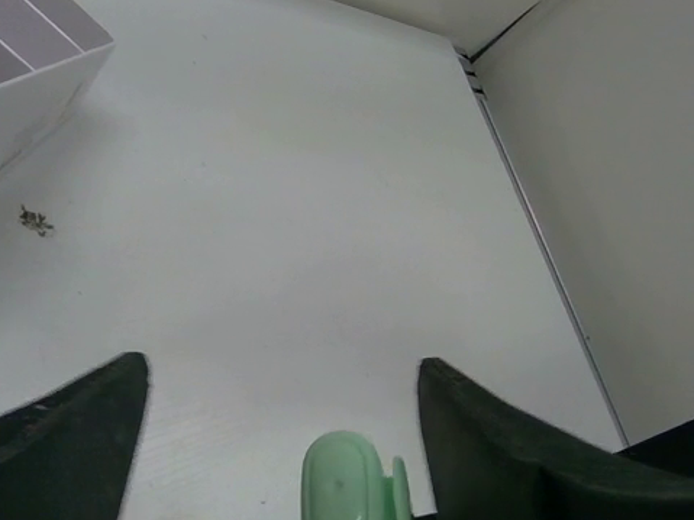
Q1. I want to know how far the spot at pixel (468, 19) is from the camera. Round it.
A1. 0.81 metres.

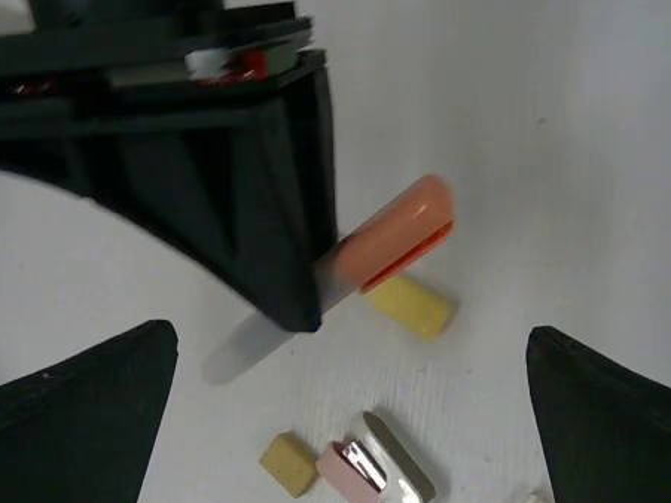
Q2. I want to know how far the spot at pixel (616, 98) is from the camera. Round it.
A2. 0.32 metres.

